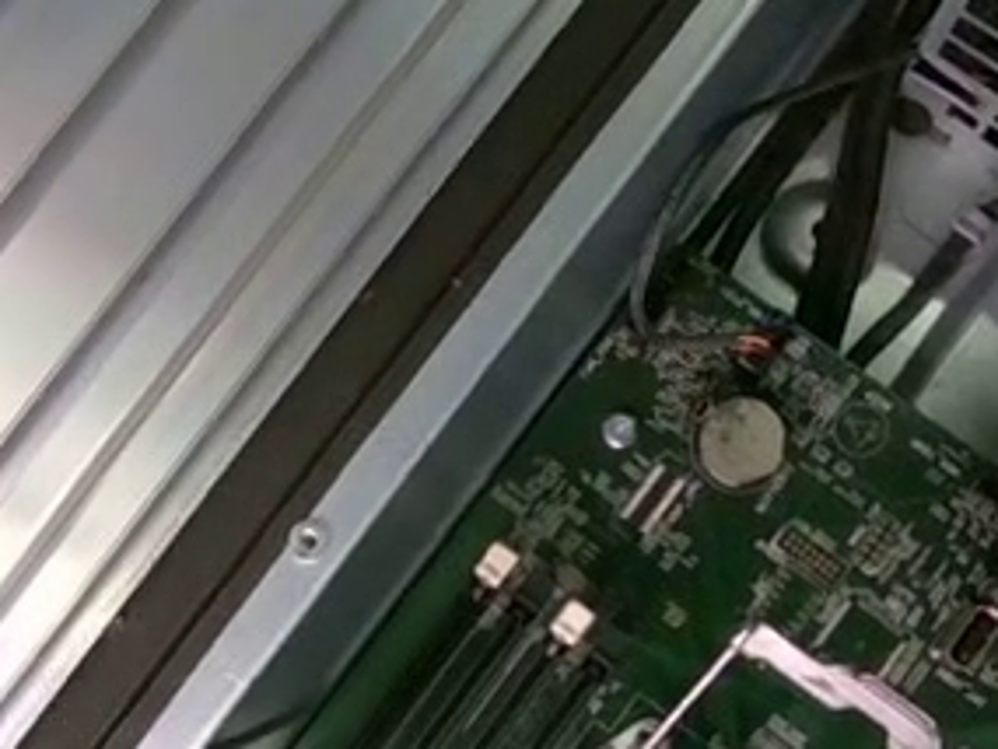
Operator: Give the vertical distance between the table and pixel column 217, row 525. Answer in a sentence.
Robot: Pixel column 217, row 525 is 18.2 centimetres above the table.
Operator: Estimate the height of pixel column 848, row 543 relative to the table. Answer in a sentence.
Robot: Pixel column 848, row 543 is 3.4 centimetres above the table.
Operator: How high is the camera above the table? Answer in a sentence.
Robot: The lens's height over the table is 35.1 centimetres.
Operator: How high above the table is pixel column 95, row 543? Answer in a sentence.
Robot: Pixel column 95, row 543 is 0.0 centimetres above the table.
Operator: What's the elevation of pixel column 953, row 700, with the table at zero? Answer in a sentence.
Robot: Measured up from the table, pixel column 953, row 700 is at 3.6 centimetres.
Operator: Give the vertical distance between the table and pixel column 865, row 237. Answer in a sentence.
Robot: Pixel column 865, row 237 is 2.3 centimetres above the table.
